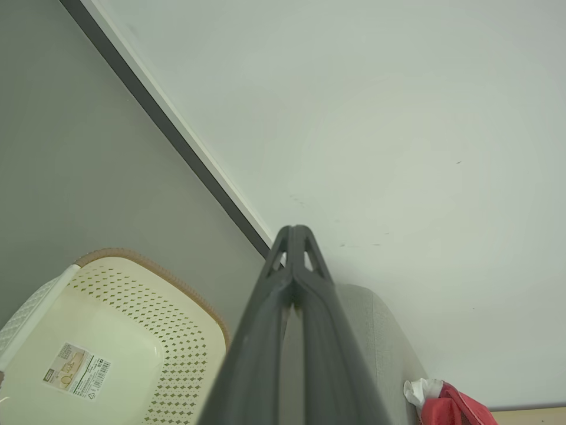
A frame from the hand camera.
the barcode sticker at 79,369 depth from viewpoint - 0.413 m
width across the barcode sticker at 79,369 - 0.081 m
